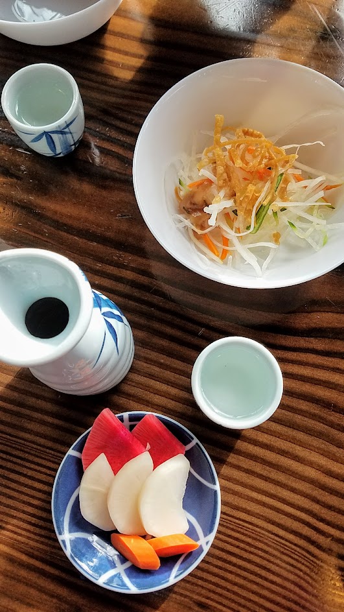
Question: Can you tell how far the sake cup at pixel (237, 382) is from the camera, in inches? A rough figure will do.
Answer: around 18 inches

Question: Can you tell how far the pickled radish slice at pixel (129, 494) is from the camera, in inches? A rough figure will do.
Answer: around 16 inches

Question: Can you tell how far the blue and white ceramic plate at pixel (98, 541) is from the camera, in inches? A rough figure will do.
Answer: around 17 inches

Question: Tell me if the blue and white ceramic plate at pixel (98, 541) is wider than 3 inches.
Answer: yes

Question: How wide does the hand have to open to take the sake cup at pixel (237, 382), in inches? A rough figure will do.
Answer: around 2 inches

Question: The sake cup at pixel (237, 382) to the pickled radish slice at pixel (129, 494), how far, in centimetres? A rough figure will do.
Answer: around 9 centimetres

